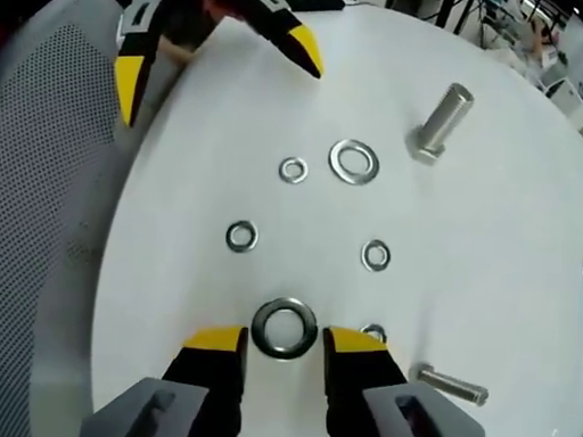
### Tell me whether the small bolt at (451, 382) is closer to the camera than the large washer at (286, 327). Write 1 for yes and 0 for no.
1

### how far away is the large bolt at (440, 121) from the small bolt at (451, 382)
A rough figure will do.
Going straight from the small bolt at (451, 382) to the large bolt at (440, 121) covers 16 centimetres.

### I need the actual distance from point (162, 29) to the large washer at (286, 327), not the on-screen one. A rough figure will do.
The direct distance between point (162, 29) and the large washer at (286, 327) works out to 22 centimetres.

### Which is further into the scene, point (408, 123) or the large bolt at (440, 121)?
Depth comparison of point (408, 123) and the large bolt at (440, 121): the farther is point (408, 123).

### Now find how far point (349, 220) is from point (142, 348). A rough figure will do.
The vector from point (142, 348) to point (349, 220) has a length of 15 centimetres.

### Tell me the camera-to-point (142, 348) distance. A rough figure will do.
In this image, the depth of point (142, 348) is roughly 11 centimetres.

